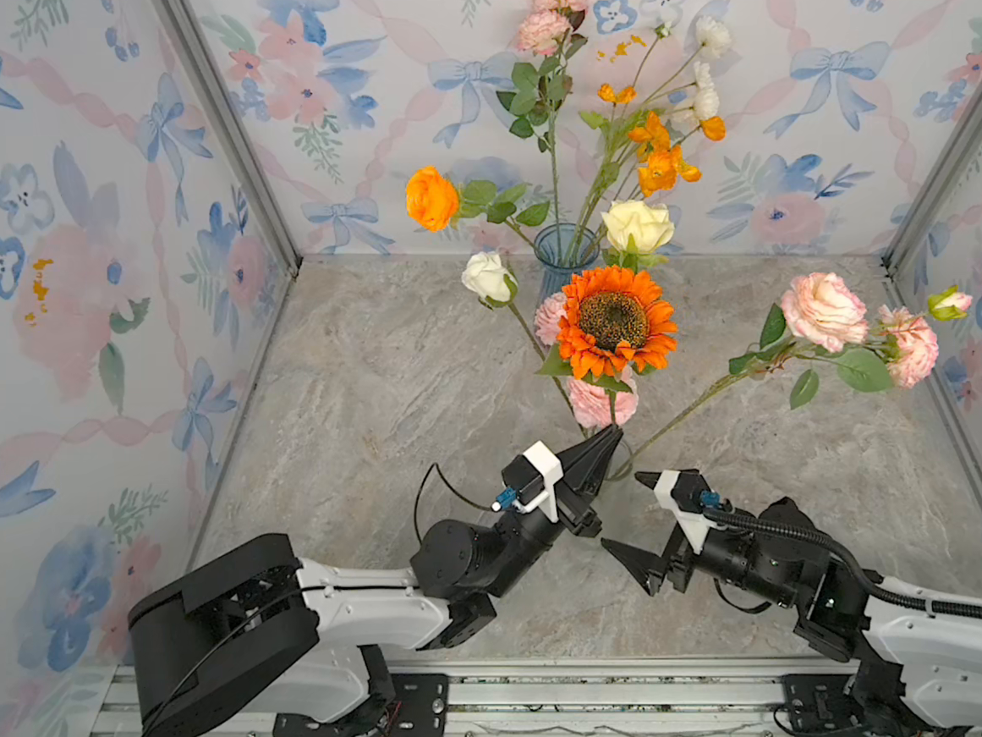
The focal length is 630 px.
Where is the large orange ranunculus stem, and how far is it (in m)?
(436, 204), 0.720 m
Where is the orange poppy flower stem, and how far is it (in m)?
(661, 163), 0.834 m
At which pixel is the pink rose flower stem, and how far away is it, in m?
(538, 88), 0.890 m
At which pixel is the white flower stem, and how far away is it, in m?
(700, 97), 0.864 m
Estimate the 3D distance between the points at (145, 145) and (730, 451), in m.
0.93
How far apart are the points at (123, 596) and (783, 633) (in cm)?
83.9
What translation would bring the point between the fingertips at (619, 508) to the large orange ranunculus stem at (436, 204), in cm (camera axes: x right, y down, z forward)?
-21.2, -35.5, -2.6
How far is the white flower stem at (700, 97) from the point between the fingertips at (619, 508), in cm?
55.5
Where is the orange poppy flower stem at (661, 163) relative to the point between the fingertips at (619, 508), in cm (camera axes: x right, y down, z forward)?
6.5, -43.0, 8.8
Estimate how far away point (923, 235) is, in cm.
117.7
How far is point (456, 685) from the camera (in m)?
0.79
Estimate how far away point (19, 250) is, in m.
0.62
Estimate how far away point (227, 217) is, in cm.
105.6
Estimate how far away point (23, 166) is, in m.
0.62
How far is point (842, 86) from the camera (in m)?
0.99
